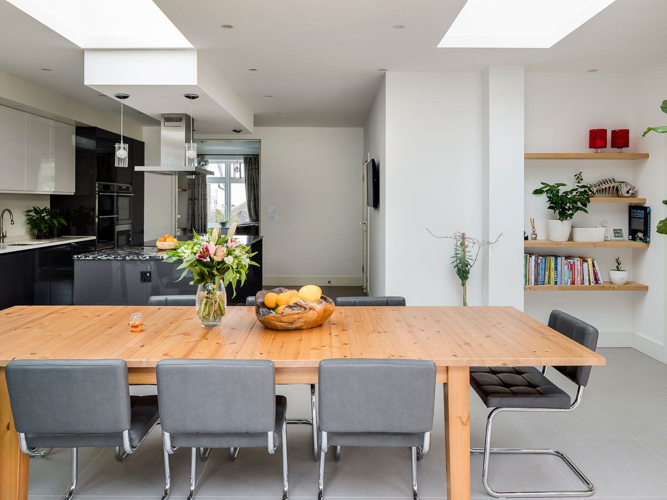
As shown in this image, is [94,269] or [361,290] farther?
[361,290]

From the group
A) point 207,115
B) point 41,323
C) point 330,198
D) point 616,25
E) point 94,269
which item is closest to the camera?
point 41,323

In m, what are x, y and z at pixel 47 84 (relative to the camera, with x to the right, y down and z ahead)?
(-3.09, -1.79, 5.53)

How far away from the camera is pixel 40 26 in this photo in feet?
12.4

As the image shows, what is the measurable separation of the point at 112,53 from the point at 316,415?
3463 millimetres

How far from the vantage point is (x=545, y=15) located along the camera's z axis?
4132 mm

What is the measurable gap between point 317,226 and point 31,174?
4.34 meters

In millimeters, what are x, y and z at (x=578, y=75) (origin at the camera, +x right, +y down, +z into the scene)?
(2377, -1699, 4910)

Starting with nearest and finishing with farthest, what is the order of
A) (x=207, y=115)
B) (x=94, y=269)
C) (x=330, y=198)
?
(x=94, y=269)
(x=207, y=115)
(x=330, y=198)

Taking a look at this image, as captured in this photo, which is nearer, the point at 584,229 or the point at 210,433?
the point at 210,433

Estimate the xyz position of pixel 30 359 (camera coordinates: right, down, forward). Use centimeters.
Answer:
(-116, 42, 196)

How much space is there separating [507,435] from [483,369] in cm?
56

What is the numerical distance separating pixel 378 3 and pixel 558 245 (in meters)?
2.75

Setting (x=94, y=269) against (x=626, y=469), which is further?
(x=94, y=269)

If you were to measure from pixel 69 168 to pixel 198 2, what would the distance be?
399 cm

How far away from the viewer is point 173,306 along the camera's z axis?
322cm

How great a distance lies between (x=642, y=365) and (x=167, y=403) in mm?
4196

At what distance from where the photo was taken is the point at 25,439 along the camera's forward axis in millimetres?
2024

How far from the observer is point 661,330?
15.1ft

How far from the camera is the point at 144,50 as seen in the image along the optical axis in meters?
4.31

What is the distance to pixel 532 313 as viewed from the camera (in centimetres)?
510

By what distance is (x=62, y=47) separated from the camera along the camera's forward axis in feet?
13.8

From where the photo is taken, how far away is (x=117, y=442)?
2.02m
